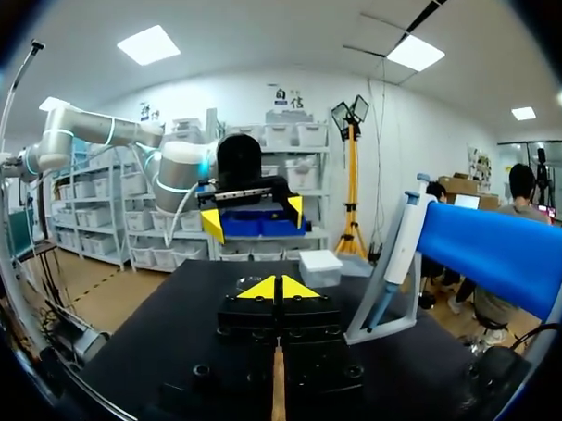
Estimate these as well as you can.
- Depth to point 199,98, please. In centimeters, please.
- It's about 215 cm away.
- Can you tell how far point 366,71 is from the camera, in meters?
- 2.05 m.
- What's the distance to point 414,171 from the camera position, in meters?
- Estimated at 2.40 m.
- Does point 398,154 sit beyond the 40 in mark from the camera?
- yes
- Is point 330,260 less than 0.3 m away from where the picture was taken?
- no
